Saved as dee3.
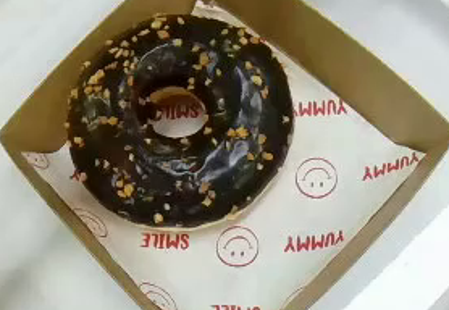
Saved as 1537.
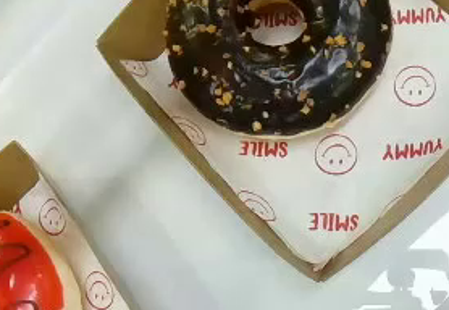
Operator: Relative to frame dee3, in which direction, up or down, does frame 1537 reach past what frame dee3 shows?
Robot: Down.
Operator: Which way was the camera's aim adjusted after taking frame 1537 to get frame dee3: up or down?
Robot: Up.
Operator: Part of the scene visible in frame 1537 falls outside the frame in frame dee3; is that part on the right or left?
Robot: Left.
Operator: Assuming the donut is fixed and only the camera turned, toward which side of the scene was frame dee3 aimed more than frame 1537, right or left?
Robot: Right.
